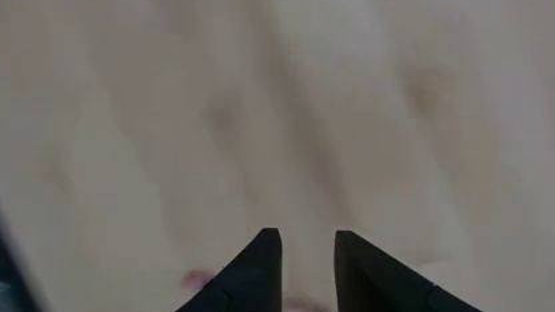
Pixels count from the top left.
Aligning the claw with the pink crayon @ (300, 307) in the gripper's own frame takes 0.2 in to the right and 3.5 in down.
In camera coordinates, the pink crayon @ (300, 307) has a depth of 8.8 in.
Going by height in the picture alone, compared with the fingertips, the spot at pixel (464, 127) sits higher.
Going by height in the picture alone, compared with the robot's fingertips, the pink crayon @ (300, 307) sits lower.
